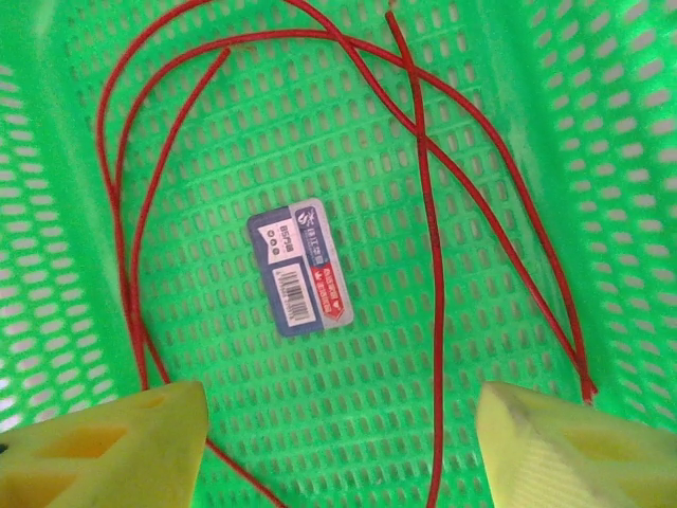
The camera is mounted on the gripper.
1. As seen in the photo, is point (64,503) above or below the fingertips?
below
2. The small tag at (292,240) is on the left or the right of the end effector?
left
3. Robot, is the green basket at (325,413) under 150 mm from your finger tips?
yes
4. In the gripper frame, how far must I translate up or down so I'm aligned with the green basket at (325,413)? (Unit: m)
0.073 m down
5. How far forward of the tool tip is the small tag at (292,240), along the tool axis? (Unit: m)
0.090 m
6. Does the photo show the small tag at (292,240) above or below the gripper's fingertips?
above
